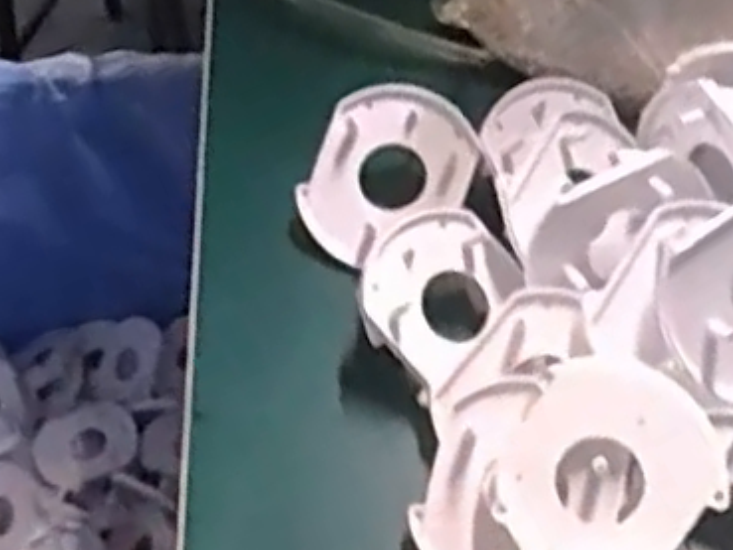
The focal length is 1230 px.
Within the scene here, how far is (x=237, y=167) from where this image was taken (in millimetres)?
508

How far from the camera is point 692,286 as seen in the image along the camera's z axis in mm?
383

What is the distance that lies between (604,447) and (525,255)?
7.1cm

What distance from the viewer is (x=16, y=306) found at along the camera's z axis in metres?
0.922

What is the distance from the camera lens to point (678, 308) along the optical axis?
38.4 centimetres

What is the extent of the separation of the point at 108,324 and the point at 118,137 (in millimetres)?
187

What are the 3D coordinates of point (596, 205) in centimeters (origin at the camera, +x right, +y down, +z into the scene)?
(7.7, -2.3, 41.4)

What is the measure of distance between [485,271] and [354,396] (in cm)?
6.4

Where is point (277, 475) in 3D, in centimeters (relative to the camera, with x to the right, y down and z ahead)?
(-3.1, 6.9, 42.6)

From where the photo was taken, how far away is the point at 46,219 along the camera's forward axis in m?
0.846

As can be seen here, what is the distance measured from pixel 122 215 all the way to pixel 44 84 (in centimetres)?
11.0

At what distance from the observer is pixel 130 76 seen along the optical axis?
0.778 meters

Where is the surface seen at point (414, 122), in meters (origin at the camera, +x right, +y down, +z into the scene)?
(0.018, -0.058, 0.469)

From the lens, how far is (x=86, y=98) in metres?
0.783

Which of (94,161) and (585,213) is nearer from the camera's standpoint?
(585,213)

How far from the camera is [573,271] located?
1.370 feet

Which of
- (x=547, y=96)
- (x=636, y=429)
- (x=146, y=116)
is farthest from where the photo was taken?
(x=146, y=116)

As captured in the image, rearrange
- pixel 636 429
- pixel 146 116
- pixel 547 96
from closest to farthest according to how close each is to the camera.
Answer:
pixel 636 429
pixel 547 96
pixel 146 116

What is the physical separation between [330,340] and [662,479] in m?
0.131

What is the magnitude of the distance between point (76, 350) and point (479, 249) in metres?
0.572

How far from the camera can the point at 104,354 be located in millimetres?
929

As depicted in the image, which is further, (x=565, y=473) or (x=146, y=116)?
(x=146, y=116)

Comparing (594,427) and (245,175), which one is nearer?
(594,427)
